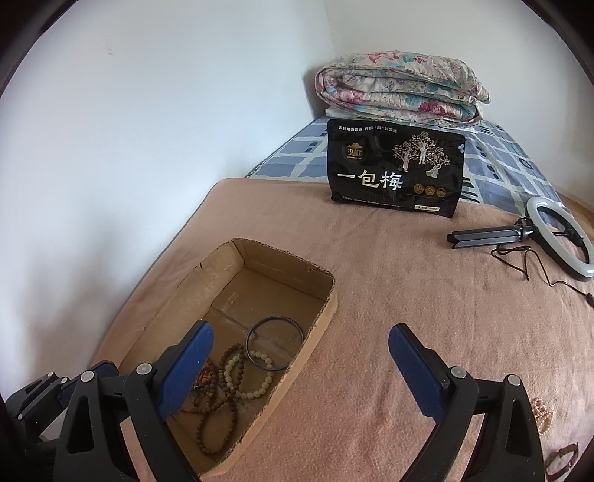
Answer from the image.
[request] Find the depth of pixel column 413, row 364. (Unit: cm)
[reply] 8.0
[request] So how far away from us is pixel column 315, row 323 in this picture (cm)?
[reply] 20.0
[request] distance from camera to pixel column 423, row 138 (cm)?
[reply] 28.1
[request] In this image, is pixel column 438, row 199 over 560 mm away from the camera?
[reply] No.
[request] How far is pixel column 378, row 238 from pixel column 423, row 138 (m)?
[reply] 0.179
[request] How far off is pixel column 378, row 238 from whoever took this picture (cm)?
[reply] 34.0
